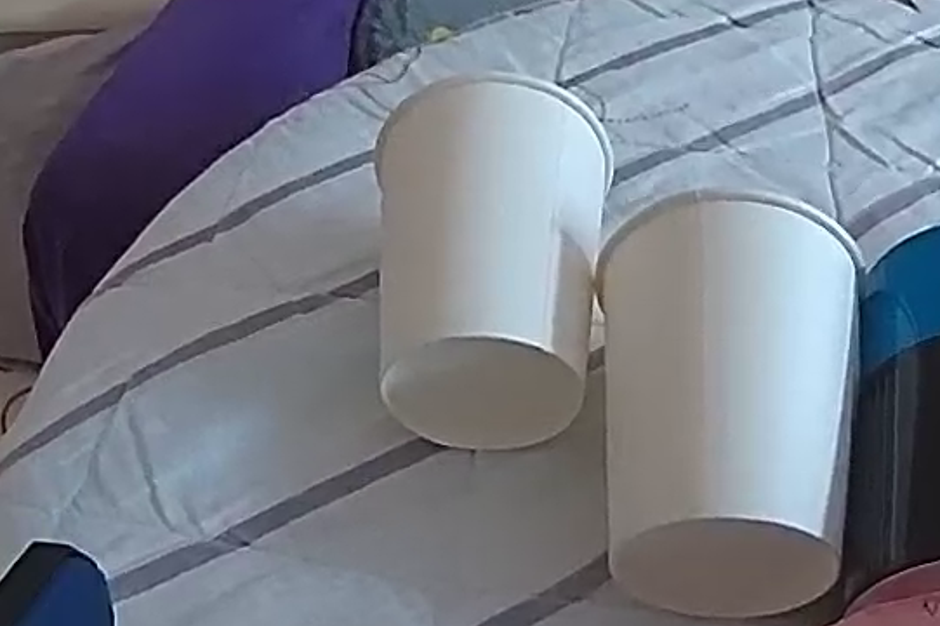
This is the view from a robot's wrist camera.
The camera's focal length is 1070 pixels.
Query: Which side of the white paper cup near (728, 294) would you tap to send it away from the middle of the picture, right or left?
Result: left
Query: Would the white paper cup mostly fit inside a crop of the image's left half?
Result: no
